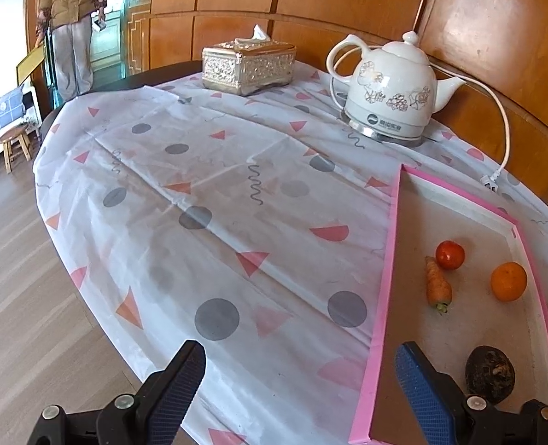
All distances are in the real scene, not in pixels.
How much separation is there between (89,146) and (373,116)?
42.7cm

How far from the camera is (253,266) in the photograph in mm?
212

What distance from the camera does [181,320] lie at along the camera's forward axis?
0.585ft

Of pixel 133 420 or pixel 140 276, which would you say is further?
pixel 140 276

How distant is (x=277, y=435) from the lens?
0.133 m

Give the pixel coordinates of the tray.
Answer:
[382,314]

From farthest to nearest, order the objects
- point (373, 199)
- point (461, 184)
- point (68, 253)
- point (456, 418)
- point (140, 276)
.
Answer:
point (461, 184)
point (373, 199)
point (68, 253)
point (140, 276)
point (456, 418)

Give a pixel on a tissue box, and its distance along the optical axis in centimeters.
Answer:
(249, 63), 46.3 centimeters

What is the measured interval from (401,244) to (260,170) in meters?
0.168

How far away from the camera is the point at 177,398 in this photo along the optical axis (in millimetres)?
76

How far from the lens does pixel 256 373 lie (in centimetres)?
15.5

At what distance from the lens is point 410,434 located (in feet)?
0.405

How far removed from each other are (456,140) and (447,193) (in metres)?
0.227

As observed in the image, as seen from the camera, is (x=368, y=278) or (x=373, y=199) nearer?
(x=368, y=278)

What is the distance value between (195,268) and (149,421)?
0.151m

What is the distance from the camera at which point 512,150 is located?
38.3 cm

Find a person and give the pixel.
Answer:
(72,24)

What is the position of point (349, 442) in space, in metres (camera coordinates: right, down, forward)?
(0.041, 0.122, 0.120)

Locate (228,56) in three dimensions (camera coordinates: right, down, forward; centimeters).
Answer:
(-8.9, -30.8, 45.5)

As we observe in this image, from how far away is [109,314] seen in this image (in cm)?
19.3

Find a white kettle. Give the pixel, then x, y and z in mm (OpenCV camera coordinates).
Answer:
(389, 93), at (167, -202, 371)
